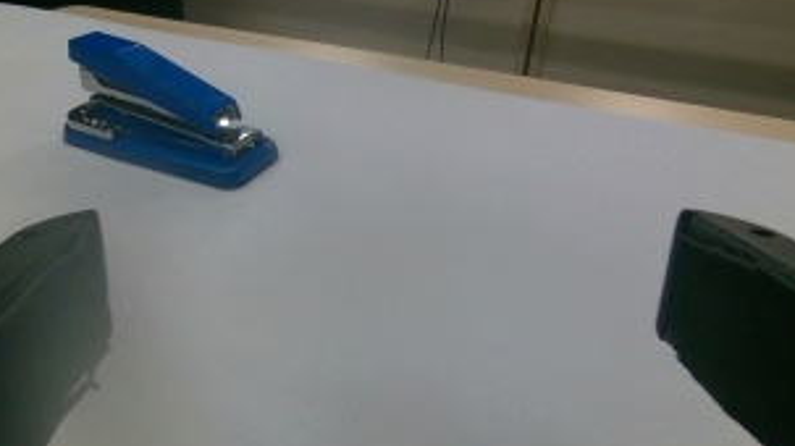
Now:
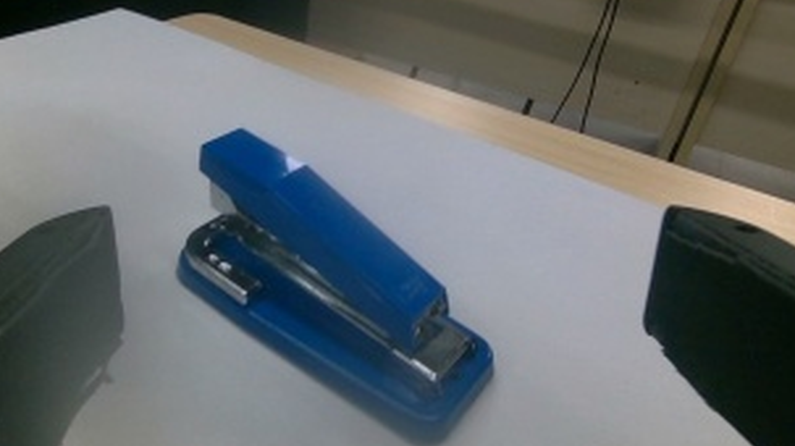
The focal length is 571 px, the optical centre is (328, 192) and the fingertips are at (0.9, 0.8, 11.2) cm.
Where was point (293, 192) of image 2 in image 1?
[133, 57]
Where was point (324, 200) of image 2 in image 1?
[154, 60]
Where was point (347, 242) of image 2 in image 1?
[170, 81]
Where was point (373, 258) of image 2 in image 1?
[187, 87]
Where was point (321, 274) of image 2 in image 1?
[158, 106]
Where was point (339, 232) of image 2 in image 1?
[165, 76]
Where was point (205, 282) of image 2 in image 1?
[82, 134]
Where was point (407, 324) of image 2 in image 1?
[211, 118]
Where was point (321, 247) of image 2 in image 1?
[152, 86]
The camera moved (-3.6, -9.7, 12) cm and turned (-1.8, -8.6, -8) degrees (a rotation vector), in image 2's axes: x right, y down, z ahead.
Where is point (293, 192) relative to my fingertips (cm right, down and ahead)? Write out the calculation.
Same point in image 1: (133, 57)
Lens distortion: small
Without the rotation = (133, 57) rotated by (1.8, 8.6, 8) degrees = (244, 24)
Parallax in y = 24 - 192 = -168 px
Pixels from centre = 24 - 192 = -168 px
Depth = (focal length × move down - pixels from centre × move ahead) / parallax = (571 × (-9.7) - (-168) × 12) / (-168) = (-5538.7 - (-2016)) / (-168) = -3522.7 / (-168) = 21.0 cm
Right of the camera = (x - centre x) × depth / focal length = (293 - 328) × 21.0 / 571 = -1.3 cm
Down from the camera = (y - centre y) × depth / focal length = (192 - 192) × 21.0 / 571 = 0.0 cm
From the fingertips = (right, down, depth) - fingertips = (-1.3, 0.0, 21.0) - (0.9, 0.8, 11.2) = (-2.2, -0.8, 9.8) cm
Between the fingers? no
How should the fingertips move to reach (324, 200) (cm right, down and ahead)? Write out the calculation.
Same point in image 1: (154, 60)
Lens distortion: small
Without the rotation = (154, 60) rotated by (1.8, 8.6, 8) degrees = (263, 29)
Parallax in y = 29 - 200 = -171 px
Pixels from centre = 29 - 192 = -163 px
Depth = (focal length × move down - pixels from centre × move ahead) / parallax = (571 × (-9.7) - (-163) × 12) / (-171) = (-5538.7 - (-1956)) / (-171) = -3582.7 / (-171) = 21.0 cm
Right of the camera = (x - centre x) × depth / focal length = (324 - 328) × 21.0 / 571 = -0.1 cm
Down from the camera = (y - centre y) × depth / focal length = (200 - 192) × 21.0 / 571 = 0.3 cm
From the fingertips = (right, down, depth) - fingertips = (-0.1, 0.3, 21.0) - (0.9, 0.8, 11.2) = (-1.0, -0.5, 9.8) cm
Between the fingers? no
